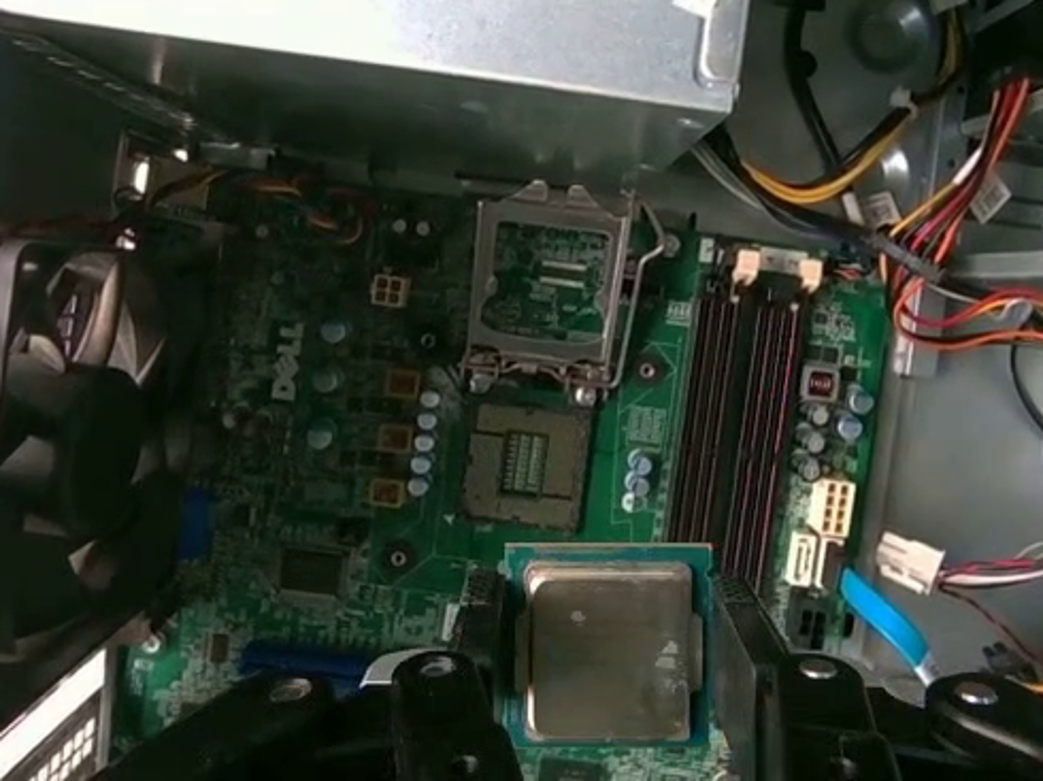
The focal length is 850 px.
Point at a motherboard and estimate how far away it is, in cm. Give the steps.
Location: (452, 381)
Opposite edges: (203, 466), (869, 466)
Size in the image = 869 - 203 = 666 px
Actual size ≈ 22.6 cm
Depth = focal length · actual size / size in the image = 850 · 22.6 / 666 = 28.8 cm
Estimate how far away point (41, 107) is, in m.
0.195
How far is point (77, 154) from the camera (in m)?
0.217
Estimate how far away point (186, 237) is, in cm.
19.8
